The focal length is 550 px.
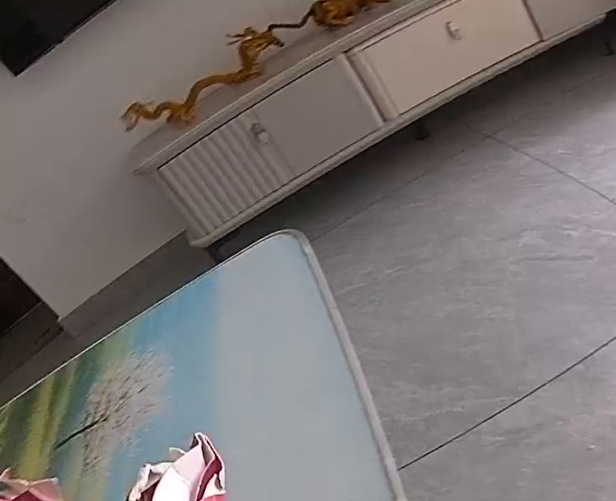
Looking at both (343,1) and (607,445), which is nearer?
(607,445)

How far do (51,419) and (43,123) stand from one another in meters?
1.316

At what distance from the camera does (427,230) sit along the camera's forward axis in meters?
1.245

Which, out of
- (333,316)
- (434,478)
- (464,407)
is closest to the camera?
(333,316)

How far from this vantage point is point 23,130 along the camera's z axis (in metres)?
1.493

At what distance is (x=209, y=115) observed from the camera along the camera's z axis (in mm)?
1369

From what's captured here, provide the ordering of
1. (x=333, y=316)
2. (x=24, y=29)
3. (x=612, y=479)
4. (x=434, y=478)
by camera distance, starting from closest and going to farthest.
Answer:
(x=333, y=316) → (x=612, y=479) → (x=434, y=478) → (x=24, y=29)

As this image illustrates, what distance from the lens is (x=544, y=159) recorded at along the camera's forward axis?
4.127 feet

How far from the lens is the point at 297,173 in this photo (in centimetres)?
148.5

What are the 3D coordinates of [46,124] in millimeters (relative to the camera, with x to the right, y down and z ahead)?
(-749, -421, 1505)

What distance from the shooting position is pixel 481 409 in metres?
0.792

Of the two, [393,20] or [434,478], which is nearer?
[434,478]

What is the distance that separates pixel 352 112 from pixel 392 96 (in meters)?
0.126

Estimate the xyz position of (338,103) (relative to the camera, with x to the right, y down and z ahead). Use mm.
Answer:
(97, -394, 1431)

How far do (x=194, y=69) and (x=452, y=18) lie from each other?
2.463ft

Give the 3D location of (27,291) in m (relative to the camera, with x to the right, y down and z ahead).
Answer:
(-1.276, 0.148, 2.286)

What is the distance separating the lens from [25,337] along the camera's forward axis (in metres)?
2.113

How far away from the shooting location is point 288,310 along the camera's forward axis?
1.276ft

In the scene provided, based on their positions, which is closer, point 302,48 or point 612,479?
point 612,479

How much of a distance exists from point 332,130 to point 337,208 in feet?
0.725

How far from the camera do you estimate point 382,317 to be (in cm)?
108.0

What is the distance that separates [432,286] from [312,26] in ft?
2.902

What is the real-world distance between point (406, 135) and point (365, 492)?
157.1 cm
